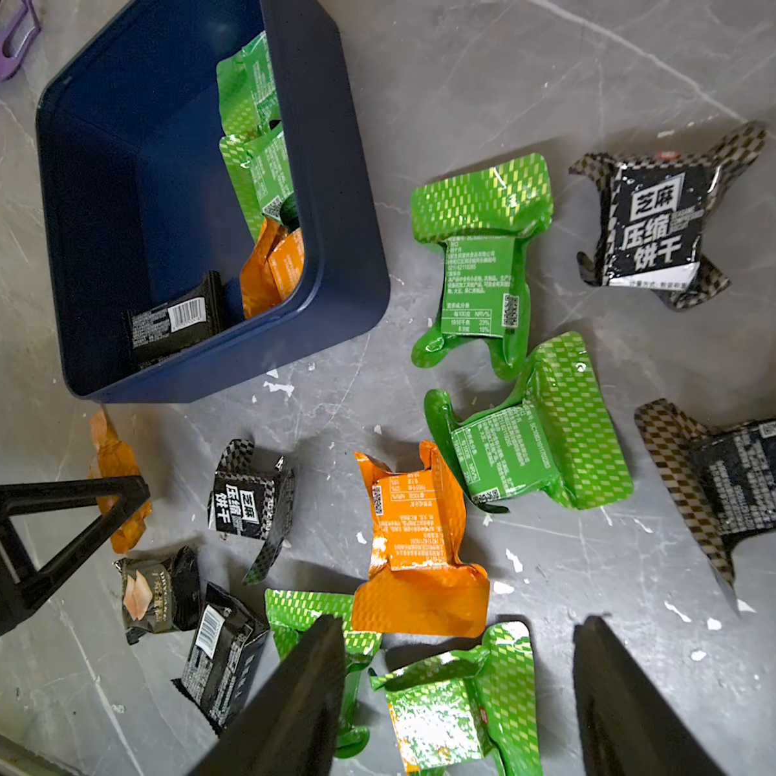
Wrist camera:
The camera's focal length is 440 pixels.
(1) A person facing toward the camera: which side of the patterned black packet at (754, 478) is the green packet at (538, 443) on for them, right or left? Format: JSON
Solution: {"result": "right"}
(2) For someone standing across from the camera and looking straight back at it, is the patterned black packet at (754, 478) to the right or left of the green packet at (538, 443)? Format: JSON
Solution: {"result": "left"}
